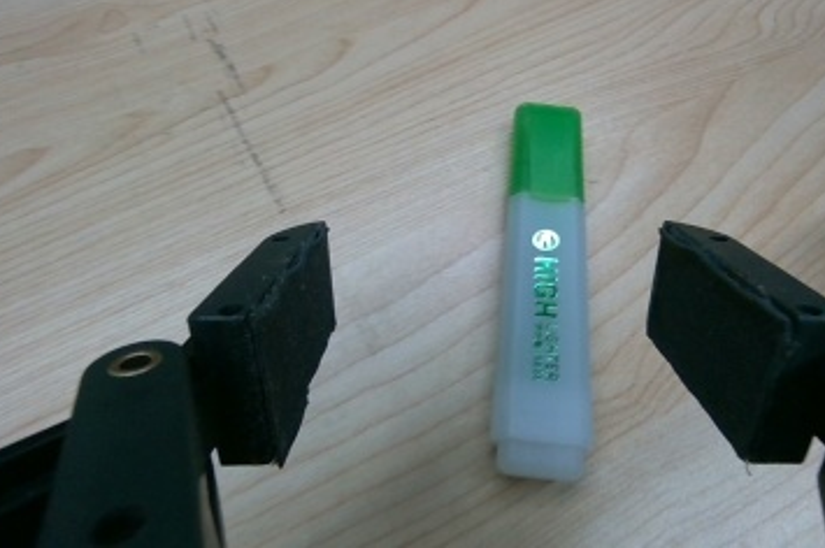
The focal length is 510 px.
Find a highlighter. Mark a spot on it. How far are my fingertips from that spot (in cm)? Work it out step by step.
Where the fingertips would meet: at (480, 247), depth ≈ 10.8 cm
Highlighter: at (542, 402), depth ≈ 12.8 cm
Ahead = object depth − fingertip depth = 12.8 − 10.8 = 2.0 cm
Right of the fingertips ≈ 1.7 cm
Down from the fingertips ≈ 3.8 cm
Distance = √(ahead² + right² + down²) = √(2.0² + 1.7² + 3.8²) = 4.6 cm
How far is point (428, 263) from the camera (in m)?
0.161
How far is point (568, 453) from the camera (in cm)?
12.3
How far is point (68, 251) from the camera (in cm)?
15.9
